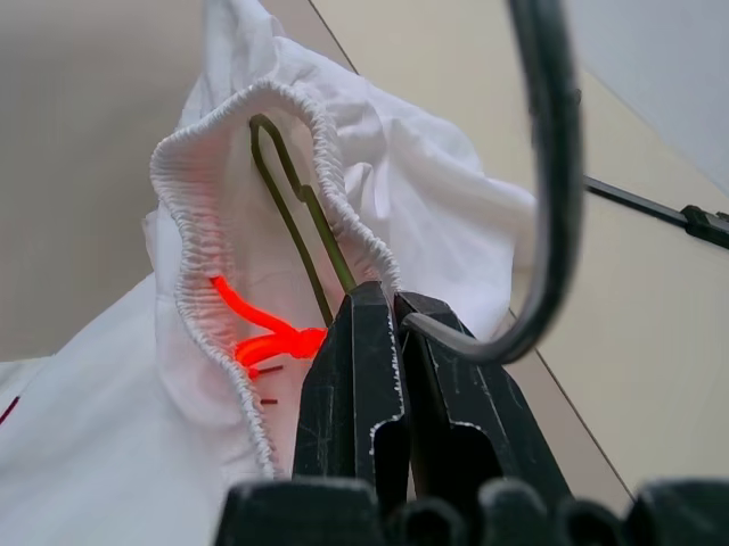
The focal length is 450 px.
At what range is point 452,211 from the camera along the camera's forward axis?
10.52 inches

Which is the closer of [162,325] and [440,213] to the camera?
[162,325]

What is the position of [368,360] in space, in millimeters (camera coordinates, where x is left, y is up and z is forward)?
(-1, -13, 66)

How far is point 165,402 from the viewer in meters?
0.177

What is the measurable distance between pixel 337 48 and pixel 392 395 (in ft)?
1.626

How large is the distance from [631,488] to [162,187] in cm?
27.7

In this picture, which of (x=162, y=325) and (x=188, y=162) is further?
(x=162, y=325)

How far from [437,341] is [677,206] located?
541 millimetres

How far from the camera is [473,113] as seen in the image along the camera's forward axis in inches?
19.06

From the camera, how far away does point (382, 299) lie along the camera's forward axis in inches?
3.27

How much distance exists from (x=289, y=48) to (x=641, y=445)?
28.9 cm

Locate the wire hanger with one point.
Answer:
(554,170)

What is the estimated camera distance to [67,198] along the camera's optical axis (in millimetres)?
256

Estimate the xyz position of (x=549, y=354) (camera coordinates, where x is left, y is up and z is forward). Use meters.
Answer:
(-0.122, -0.055, 0.289)

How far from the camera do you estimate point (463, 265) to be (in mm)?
252

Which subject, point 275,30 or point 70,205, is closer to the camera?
point 275,30

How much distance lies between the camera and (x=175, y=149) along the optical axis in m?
0.120

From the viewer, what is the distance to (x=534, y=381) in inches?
10.46
